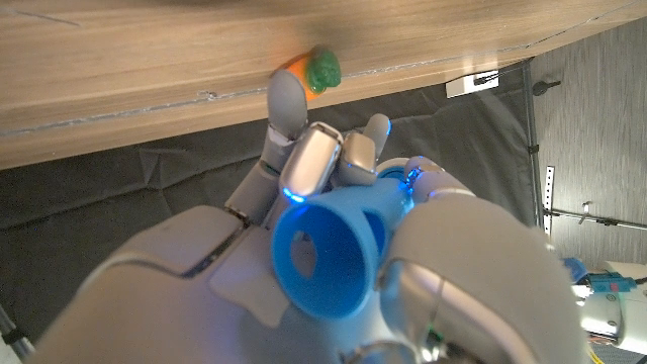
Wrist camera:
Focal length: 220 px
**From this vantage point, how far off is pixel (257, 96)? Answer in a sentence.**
The depth is 0.325 m.

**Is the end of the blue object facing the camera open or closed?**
Open

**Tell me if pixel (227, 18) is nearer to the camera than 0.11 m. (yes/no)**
No.

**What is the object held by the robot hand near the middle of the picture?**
A hollow blue plastic cylinder

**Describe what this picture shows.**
A grey robotic hand holds a hollow blue cylinder beside a wooden surface with a small orange and green object on it.

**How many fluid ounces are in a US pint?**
There are 16 US fluid ounces in a US pint.

